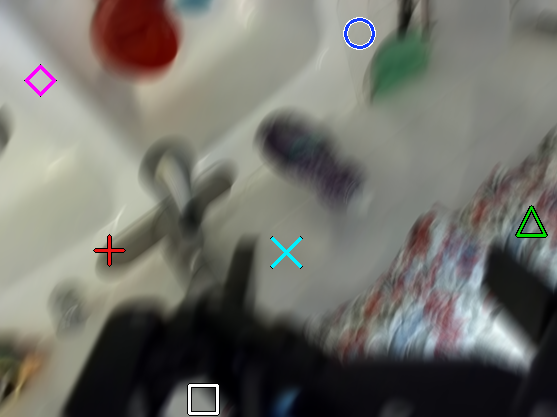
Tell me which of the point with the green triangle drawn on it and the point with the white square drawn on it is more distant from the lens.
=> The point with the white square drawn on it.
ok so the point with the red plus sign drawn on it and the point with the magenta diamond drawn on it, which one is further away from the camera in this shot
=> The point with the red plus sign drawn on it.
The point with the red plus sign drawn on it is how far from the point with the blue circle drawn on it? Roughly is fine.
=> 550 millimeters.
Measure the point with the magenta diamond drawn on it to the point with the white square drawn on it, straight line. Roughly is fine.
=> 466 millimeters.
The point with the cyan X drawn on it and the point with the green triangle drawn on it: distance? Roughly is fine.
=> 344 millimeters.
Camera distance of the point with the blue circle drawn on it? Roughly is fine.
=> 718 millimeters.
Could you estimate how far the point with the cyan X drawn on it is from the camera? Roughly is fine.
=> 676 millimeters.
